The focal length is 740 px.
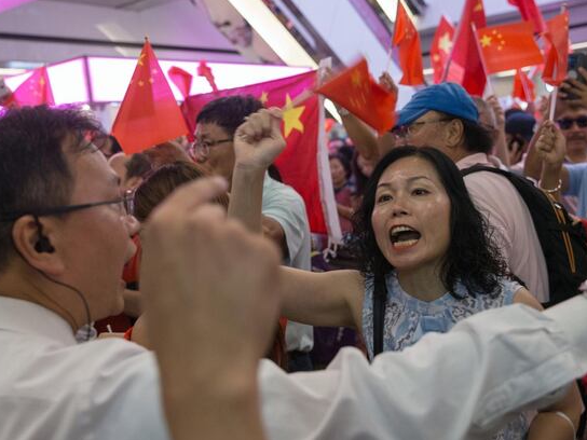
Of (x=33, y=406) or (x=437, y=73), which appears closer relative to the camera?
(x=33, y=406)

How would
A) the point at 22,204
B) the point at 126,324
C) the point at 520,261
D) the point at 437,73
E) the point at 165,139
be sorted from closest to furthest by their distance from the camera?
1. the point at 22,204
2. the point at 520,261
3. the point at 126,324
4. the point at 165,139
5. the point at 437,73

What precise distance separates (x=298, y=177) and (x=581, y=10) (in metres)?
8.99

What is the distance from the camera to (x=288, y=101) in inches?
128

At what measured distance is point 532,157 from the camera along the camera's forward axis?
3.65 meters

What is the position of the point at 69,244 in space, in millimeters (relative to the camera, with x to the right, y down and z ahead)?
(-348, 37, 1175)

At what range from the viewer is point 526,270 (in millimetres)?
2197

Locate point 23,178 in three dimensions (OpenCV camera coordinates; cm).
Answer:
(-41, -6, 114)

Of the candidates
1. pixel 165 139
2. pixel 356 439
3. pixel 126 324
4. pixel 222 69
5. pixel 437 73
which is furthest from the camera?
pixel 222 69

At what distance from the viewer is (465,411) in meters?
0.90

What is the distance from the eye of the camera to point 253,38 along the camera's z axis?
1005 cm

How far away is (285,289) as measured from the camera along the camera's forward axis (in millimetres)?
1882

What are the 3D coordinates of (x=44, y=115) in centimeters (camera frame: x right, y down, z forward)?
(-41, -17, 123)

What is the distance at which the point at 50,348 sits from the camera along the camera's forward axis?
104 centimetres

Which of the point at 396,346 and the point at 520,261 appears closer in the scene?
the point at 396,346

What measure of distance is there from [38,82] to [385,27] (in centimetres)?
695

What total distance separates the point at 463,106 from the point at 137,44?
952 cm

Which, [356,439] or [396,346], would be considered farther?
[396,346]

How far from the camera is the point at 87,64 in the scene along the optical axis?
7.24 metres

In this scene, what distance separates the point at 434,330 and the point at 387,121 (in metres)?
1.77

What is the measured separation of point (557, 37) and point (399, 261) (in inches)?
99.6

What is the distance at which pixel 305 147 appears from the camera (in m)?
3.65

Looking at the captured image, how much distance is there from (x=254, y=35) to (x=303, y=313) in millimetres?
8591
